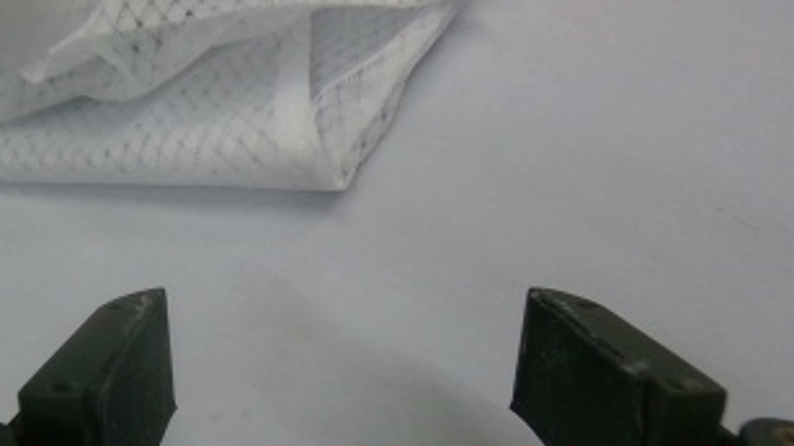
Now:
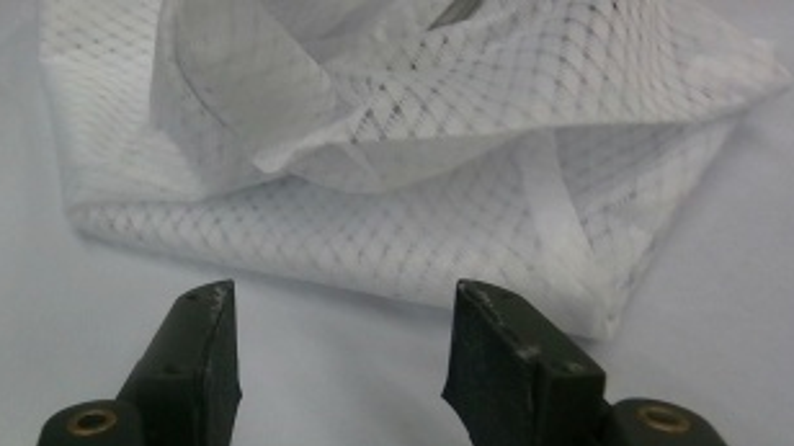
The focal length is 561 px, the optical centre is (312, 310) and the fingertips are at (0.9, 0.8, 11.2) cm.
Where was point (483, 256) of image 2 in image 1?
[225, 131]
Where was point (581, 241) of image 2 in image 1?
[308, 108]
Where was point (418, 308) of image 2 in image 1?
[185, 189]
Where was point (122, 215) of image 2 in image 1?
out of view
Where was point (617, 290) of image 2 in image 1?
[347, 149]
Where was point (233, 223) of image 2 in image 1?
[22, 140]
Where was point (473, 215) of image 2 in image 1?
[224, 101]
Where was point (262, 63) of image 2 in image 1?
out of view
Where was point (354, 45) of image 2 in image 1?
out of view
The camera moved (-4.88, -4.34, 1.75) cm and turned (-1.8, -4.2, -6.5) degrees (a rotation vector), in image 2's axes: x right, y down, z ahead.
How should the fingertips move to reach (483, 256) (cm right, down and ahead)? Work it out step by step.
In image 1: (225, 131)
Lens distortion: small
Corrected for the turn = (225, 131) rotated by (1.8, 4.2, 6.5) degrees = (288, 106)
Disparity in x = 288 - 483 = -195 px
Pixels from centre = 288 - 312 = -24 px
Depth = (focal length * move right - pixels from centre * move ahead) / disparity = (561 * (-4.88) - (-24) * 1.75) / (-195) = (-2737.68 - (-42)) / (-195) = -2695.68 / (-195) = 13.8 cm
Right of the camera = (x - centre x) * depth / focal length = (483 - 312) * 13.8 / 561 = 4.2 cm
Down from the camera = (y - centre y) * depth / focal length = (256 - 310) * 13.8 / 561 = -1.3 cm
From the fingertips = (right, down, depth) - fingertips = (4.2, -1.3, 13.8) - (0.9, 0.8, 11.2) = (3.3, -2.1, 2.6) cm
Between the fingers? no
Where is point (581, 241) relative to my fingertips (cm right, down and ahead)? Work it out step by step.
In image 1: (308, 108)
Lens distortion: small
Corrected for the turn = (308, 108) rotated by (1.8, 4.2, 6.5) degrees = (374, 90)
Disparity in x = 374 - 581 = -207 px
Pixels from centre = 374 - 312 = 62 px
Depth = (focal length * move right - pixels from centre * move ahead) / disparity = (561 * (-4.88) - 62 * 1.75) / (-207) = (-2737.68 - 108.5) / (-207) = -2846.18 / (-207) = 13.7 cm
Right of the camera = (x - centre x) * depth / focal length = (581 - 312) * 13.7 / 561 = 6.6 cm
Down from the camera = (y - centre y) * depth / focal length = (241 - 310) * 13.7 / 561 = -1.7 cm
From the fingertips = (right, down, depth) - fingertips = (6.6, -1.7, 13.7) - (0.9, 0.8, 11.2) = (5.7, -2.5, 2.5) cm
Between the fingers? no
